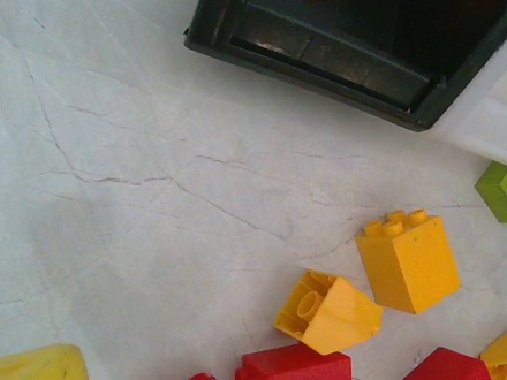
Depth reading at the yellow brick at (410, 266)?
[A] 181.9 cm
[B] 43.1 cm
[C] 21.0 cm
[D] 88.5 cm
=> C
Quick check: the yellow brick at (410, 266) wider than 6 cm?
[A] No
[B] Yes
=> A
